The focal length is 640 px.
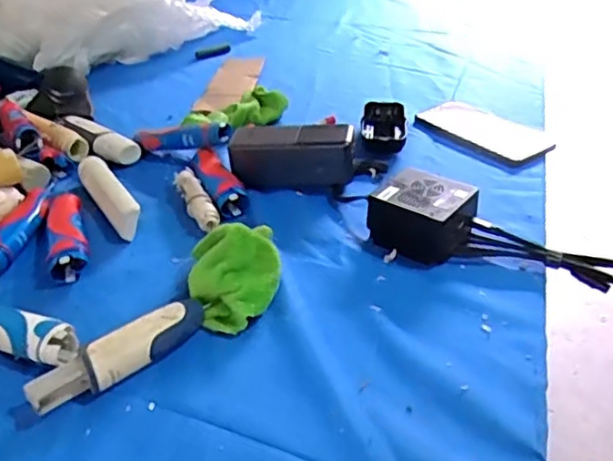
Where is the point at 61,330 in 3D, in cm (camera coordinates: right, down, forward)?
(-17.8, 7.2, 46.2)

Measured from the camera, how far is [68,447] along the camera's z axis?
0.405 m

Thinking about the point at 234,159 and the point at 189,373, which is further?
the point at 234,159

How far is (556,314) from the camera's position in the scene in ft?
4.619

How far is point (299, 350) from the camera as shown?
471 mm

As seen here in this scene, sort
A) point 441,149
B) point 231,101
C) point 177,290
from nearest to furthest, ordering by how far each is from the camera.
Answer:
1. point 177,290
2. point 441,149
3. point 231,101

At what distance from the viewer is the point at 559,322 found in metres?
1.403

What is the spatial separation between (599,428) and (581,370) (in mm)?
153

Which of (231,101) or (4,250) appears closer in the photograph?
(4,250)

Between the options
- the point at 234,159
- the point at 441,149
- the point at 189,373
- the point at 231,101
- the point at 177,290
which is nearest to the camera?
the point at 189,373

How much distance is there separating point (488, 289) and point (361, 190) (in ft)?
0.613

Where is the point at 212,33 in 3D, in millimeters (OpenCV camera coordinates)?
(-162, -338, 1094)

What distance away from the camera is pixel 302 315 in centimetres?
49.9

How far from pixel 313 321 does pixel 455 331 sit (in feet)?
0.358

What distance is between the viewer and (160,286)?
53.8 cm

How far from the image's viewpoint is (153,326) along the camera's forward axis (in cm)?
46.5

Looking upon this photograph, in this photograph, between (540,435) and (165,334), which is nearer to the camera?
(540,435)

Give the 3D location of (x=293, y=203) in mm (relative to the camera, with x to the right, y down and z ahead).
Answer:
(-13, -27, 639)

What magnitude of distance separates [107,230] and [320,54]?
1.794 ft

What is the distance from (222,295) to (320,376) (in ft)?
0.346

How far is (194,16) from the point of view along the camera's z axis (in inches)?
39.77

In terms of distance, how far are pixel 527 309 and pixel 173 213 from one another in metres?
0.345

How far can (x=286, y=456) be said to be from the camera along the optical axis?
39.8cm
